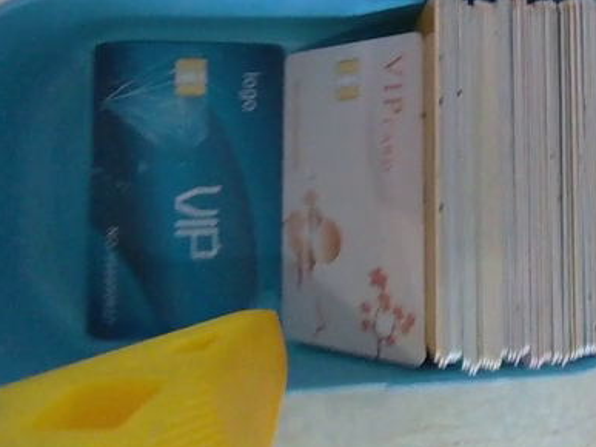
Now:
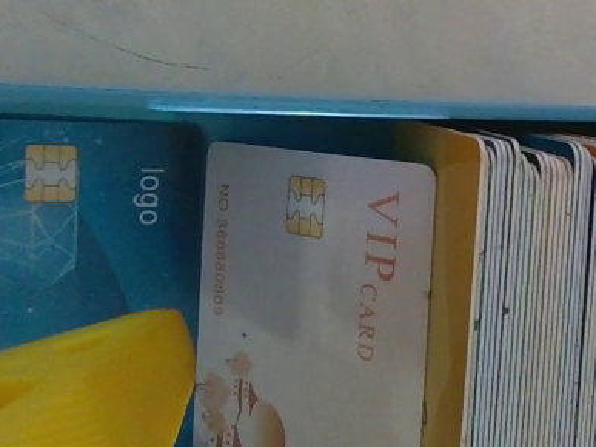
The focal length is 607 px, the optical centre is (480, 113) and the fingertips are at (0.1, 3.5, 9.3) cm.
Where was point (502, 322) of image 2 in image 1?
[457, 101]
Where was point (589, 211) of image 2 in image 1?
[509, 32]
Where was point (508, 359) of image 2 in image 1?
[463, 125]
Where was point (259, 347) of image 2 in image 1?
[321, 183]
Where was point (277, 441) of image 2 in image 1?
[335, 244]
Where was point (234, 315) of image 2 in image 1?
[305, 166]
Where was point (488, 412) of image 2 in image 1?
[452, 160]
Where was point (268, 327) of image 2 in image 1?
[326, 167]
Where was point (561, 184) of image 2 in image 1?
[489, 14]
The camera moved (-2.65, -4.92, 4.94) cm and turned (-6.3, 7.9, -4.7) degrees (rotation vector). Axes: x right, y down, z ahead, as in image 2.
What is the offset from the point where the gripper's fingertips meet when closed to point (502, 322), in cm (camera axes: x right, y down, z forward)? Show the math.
In image 1: (457, 101)
Lens distortion: small
Corrected for the turn = (457, 101) rotated by (6.3, -7.9, 4.7) degrees = (376, 28)
Parallax in y = 28 - 322 = -294 px
Pixels from centre = 28 - 113 = -85 px
Depth = (focal length × move down - pixels from centre × move ahead) / parallax = (607 × (-4.92) - (-85) × 4.94) / (-294) = (-2986.44 - (-419.9)) / (-294) = -2566.54 / (-294) = 8.7 cm
Right of the camera = (x - centre x) × depth / focal length = (502 - 480) × 8.7 / 607 = 0.3 cm
Down from the camera = (y - centre y) × depth / focal length = (322 - 113) × 8.7 / 607 = 3.0 cm
From the fingertips = (right, down, depth) - fingertips = (0.3, 3.0, 8.7) - (0.1, 3.5, 9.3) = (0.2, -0.5, -0.6) cm
Would the fingertips close on that exact spot? yes
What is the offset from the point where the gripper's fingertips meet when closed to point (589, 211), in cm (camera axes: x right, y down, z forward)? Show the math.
In image 1: (509, 32)
Lens distortion: small
Corrected for the turn = (509, 32) rotated by (6.3, -7.9, 4.7) degrees = (434, -38)
Parallax in y = -38 - 211 = -249 px
Pixels from centre = -38 - 113 = -151 px
Depth = (focal length × move down - pixels from centre × move ahead) / parallax = (607 × (-4.92) - (-151) × 4.94) / (-249) = (-2986.44 - (-745.94)) / (-249) = -2240.5 / (-249) = 9.0 cm
Right of the camera = (x - centre x) × depth / focal length = (589 - 480) × 9.0 / 607 = 1.6 cm
Down from the camera = (y - centre y) × depth / focal length = (211 - 113) × 9.0 / 607 = 1.5 cm
From the fingertips = (right, down, depth) - fingertips = (1.6, 1.5, 9.0) - (0.1, 3.5, 9.3) = (1.5, -2.0, -0.3) cm
Would the fingertips close on that exact spot? no
